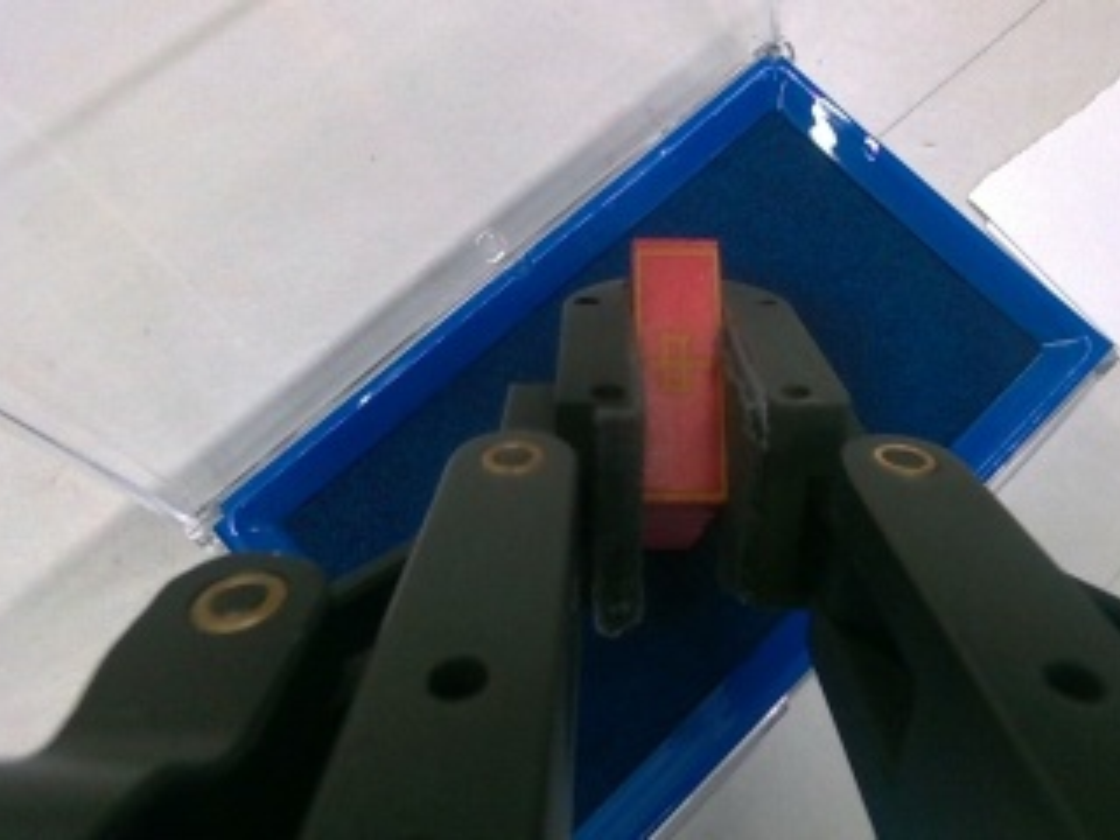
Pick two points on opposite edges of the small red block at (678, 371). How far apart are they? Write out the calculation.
True size ≈ 4.5 cm
Endpoints: (676, 238), (682, 546)
Apparent size = √((682 − 676)² + (546 − 238)²) = 308 px
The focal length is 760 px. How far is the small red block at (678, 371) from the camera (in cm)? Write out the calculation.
Depth = focal length × true size ÷ apparent size = 760 × 4.5 ÷ 308 = 11.1 cm
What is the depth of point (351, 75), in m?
0.160
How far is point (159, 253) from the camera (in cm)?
14.9
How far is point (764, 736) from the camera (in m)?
0.128
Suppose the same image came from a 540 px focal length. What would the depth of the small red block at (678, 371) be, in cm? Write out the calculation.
Depth = focal length × true size ÷ apparent size = 540 × 4.5 ÷ 308 = 7.9 cm
